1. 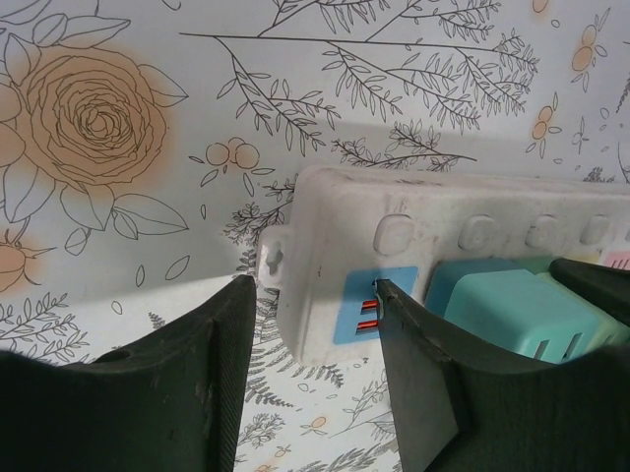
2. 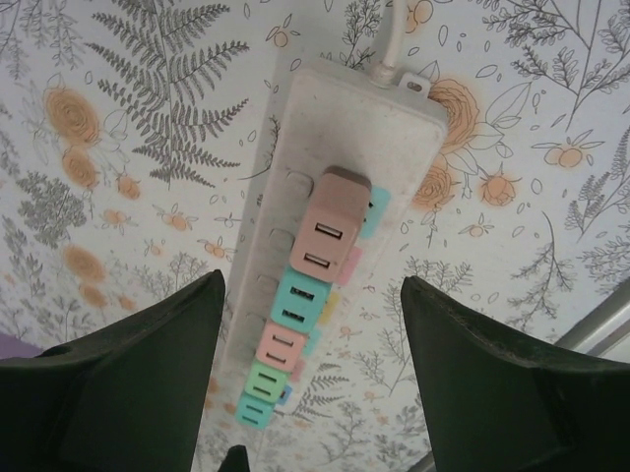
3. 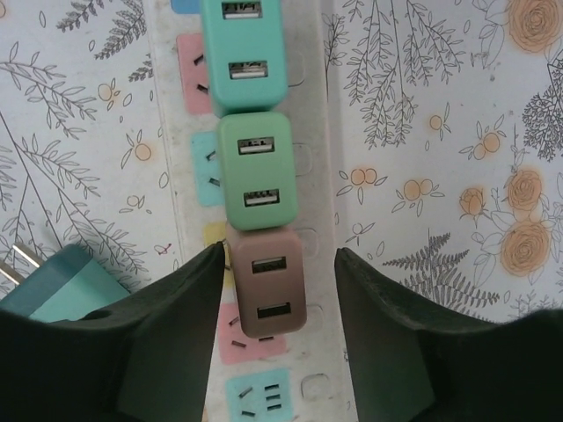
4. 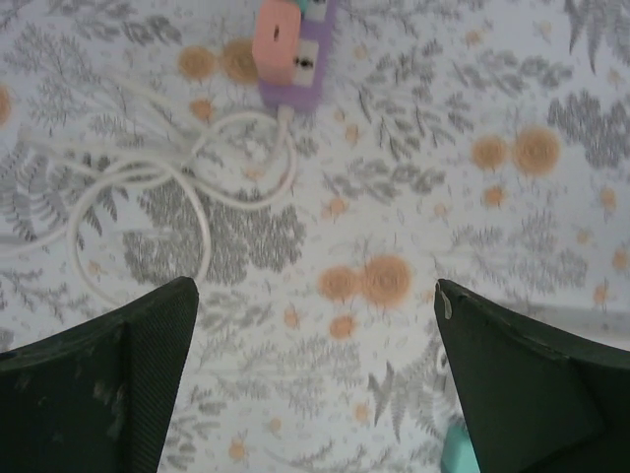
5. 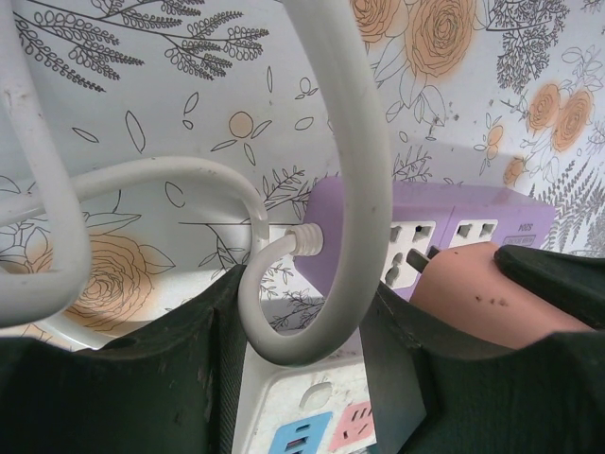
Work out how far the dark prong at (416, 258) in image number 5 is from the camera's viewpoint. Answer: 147 mm.
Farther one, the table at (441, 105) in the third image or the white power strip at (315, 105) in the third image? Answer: The table.
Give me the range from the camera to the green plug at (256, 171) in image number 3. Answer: 118 mm.
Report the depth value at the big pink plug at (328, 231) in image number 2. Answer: 173 mm.
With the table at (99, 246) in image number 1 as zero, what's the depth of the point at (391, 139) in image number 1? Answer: 29 mm.
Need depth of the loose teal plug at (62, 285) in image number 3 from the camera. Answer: 159 mm.
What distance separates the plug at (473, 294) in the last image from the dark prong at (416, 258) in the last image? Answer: 45 mm.
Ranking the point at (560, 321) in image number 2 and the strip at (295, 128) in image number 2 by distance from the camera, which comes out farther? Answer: The point at (560, 321) in image number 2.
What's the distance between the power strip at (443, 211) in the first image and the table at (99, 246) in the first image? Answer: 126 mm.
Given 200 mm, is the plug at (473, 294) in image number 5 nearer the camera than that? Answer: Yes.
